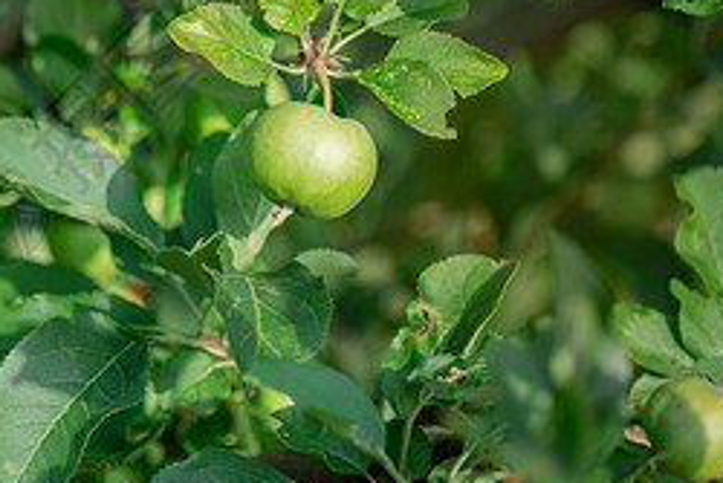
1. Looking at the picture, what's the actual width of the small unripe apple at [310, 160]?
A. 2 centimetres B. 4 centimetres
B.
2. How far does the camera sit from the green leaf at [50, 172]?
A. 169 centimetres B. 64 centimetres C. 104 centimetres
B.
